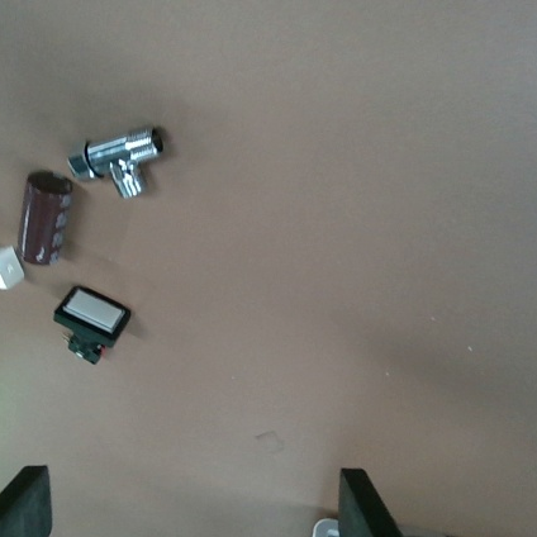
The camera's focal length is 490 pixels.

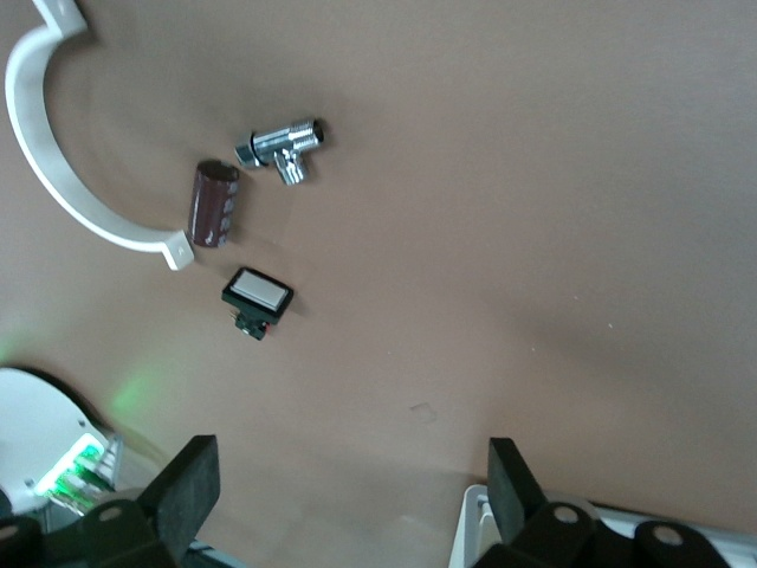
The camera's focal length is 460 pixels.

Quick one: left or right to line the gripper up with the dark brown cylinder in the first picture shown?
left
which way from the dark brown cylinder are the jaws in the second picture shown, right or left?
right
